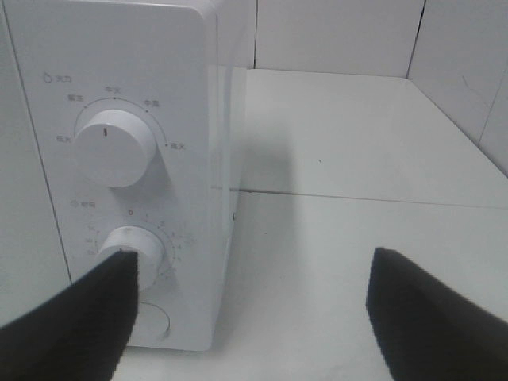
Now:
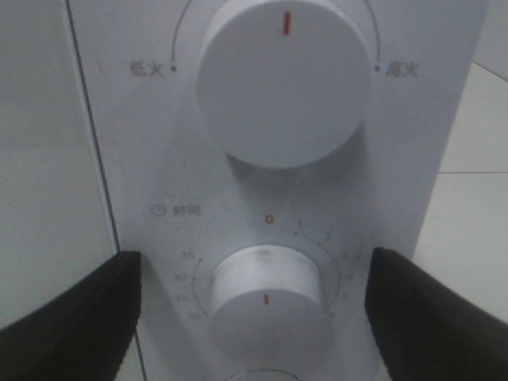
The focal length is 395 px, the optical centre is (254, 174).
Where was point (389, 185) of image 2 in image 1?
[185, 199]
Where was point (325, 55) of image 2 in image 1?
[125, 143]
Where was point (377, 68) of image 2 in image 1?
[166, 145]
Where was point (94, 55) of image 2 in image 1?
[36, 132]
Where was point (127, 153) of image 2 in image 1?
[53, 175]
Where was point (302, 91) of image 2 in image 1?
[118, 156]
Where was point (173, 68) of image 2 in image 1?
[72, 139]
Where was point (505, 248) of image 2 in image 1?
[371, 255]
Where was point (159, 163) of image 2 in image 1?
[68, 181]
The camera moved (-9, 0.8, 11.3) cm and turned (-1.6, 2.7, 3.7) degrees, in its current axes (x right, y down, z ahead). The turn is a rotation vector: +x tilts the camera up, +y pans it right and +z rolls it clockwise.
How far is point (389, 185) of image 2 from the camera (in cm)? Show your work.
In image 1: (185, 199)
Lens distortion: small
With the camera's turn undone = (185, 199) rotated by (1.6, -2.7, -3.7) degrees = (167, 193)
Disparity in x = 167 - 389 = -222 px
Pixels from centre = 167 - 254 = -87 px
Depth = (focal length × move right - pixels from centre × move ahead) / disparity = (395 × (-9) - (-87) × 11.3) / (-222) = (-3555 - (-983.1)) / (-222) = -2571.9 / (-222) = 11.6 cm
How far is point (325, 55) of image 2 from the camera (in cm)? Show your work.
In image 1: (125, 143)
Lens distortion: small
With the camera's turn undone = (125, 143) rotated by (1.6, -2.7, -3.7) degrees = (102, 140)
Disparity in x = 102 - 325 = -223 px
Pixels from centre = 102 - 254 = -152 px
Depth = (focal length × move right - pixels from centre × move ahead) / disparity = (395 × (-9) - (-152) × 11.3) / (-223) = (-3555 - (-1717.6)) / (-223) = -1837.4 / (-223) = 8.2 cm
